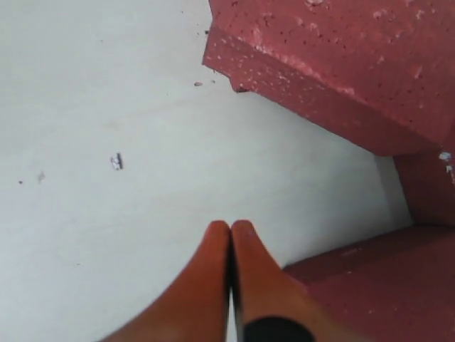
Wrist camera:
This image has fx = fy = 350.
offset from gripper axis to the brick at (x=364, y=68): right: 6.0cm / up: 5.3cm
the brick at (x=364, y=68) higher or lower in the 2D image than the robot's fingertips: higher
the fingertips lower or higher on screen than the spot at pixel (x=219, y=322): higher
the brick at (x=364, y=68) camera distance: 15.8cm
